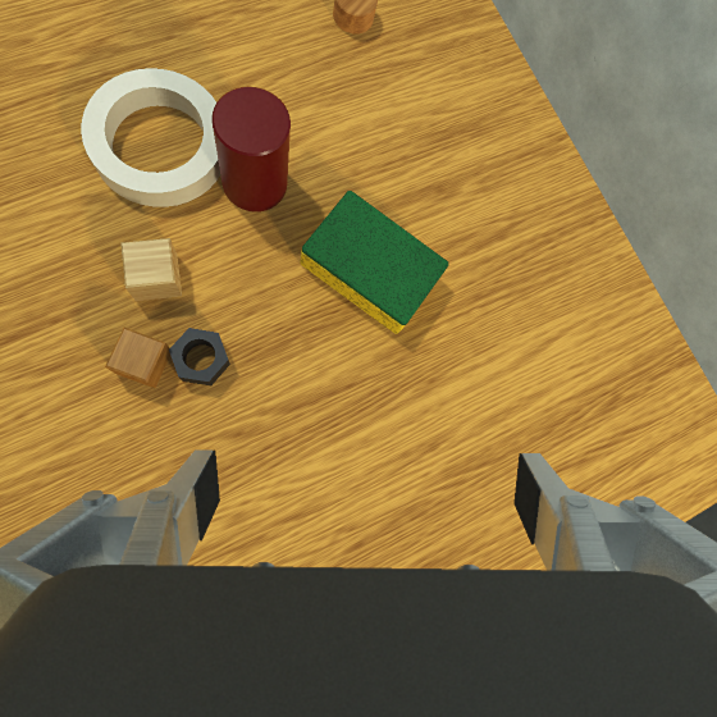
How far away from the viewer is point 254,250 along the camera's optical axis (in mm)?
469

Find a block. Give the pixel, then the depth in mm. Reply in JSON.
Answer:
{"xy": [151, 269], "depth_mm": 417}

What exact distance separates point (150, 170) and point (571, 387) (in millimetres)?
401

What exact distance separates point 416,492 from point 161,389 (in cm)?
21.5

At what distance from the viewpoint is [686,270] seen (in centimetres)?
74.8

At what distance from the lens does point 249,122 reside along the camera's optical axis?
39.5 centimetres

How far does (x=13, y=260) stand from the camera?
0.438 meters

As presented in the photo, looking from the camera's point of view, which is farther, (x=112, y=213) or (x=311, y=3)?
(x=311, y=3)

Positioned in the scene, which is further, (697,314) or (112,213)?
(697,314)

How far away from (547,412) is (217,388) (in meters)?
0.275

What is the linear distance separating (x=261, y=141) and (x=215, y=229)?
0.100 metres

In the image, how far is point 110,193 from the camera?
460mm

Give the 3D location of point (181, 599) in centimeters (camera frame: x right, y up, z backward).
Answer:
(-2.5, -3.4, -8.0)

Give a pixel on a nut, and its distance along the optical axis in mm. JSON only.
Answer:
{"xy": [191, 342], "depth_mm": 430}

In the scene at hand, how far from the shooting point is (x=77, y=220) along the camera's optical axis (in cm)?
45.1

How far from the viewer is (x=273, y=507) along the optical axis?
430 mm

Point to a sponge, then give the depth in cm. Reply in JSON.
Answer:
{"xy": [373, 261], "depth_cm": 44.6}

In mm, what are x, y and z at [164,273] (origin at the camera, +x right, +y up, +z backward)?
(-144, 63, -418)

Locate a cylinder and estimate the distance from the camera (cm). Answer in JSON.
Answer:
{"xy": [252, 147], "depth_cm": 39.1}

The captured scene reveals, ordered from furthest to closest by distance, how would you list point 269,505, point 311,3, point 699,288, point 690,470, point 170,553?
point 699,288, point 311,3, point 690,470, point 269,505, point 170,553

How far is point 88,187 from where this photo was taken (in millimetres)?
458

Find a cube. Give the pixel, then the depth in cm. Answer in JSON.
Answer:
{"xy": [138, 357], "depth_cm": 40.6}
